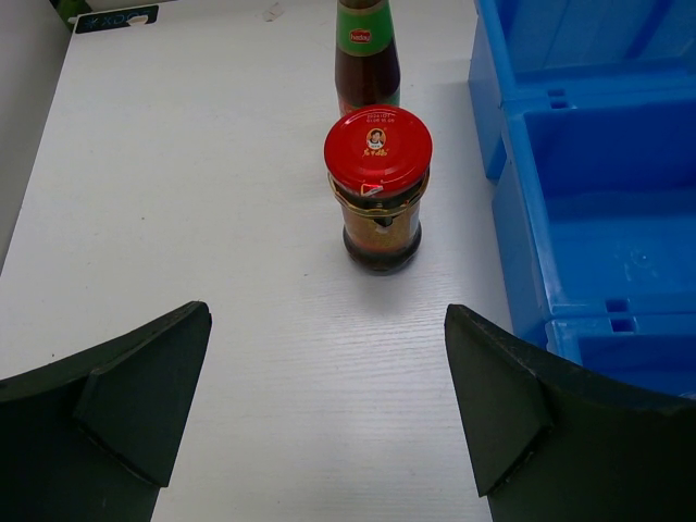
<question>Within 0.02 meters, is the end effector aimed at the bottle at 368,73?</question>
<answer>no</answer>
<question>Measure how far the red-lidded jar at 377,149 is from the gripper's fingertips.</question>
<answer>0.140 meters</answer>
<question>How much approach distance remains between the fingertips and the bottle at 368,73?</question>
<answer>0.226 meters</answer>
